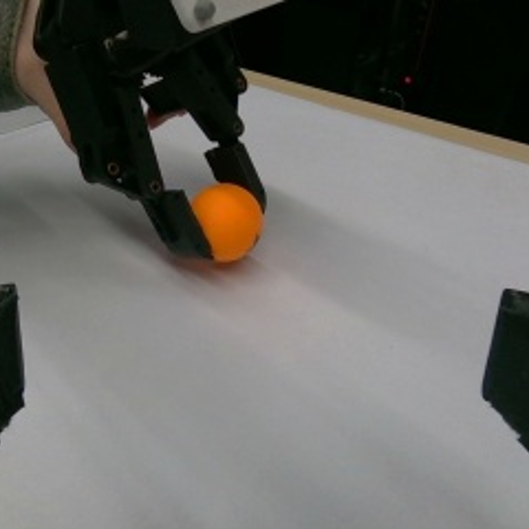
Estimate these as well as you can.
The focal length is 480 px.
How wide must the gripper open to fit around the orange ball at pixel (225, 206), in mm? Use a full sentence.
The true width of the orange ball at pixel (225, 206) is 32 mm.

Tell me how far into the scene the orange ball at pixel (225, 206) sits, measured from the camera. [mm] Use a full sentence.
The distance between the lens and the orange ball at pixel (225, 206) is 235 mm.

